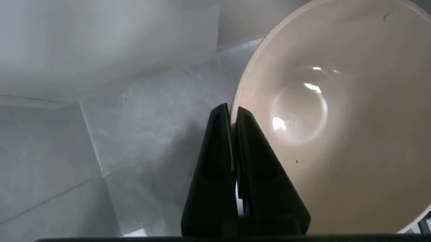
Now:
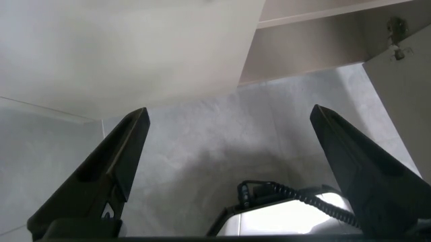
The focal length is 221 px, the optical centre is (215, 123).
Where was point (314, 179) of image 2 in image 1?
hidden
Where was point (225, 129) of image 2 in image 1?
[211, 98]
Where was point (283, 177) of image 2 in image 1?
hidden
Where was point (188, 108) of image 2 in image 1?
[169, 80]
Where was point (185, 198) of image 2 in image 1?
[178, 171]
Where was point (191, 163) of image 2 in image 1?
[180, 136]
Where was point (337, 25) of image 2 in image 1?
out of view
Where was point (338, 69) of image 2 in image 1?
hidden
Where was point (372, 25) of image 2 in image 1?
out of view
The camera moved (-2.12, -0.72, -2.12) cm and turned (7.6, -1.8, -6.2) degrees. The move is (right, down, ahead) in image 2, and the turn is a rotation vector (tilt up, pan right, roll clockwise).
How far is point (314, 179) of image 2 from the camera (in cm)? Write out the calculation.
Match in image 1: hidden, so can't triangulate
Depth ≈ 72.3 cm
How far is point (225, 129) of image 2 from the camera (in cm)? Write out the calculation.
Match in image 1: (211, 98)
Lens distortion: small
With the camera's turn undone = (211, 98) rotated by (-7.6, 1.8, 6.2) degrees = (219, 127)
Disparity in x = 219 − 225 = -6 px, too small to triangulate
Depth ≈ 73.8 cm
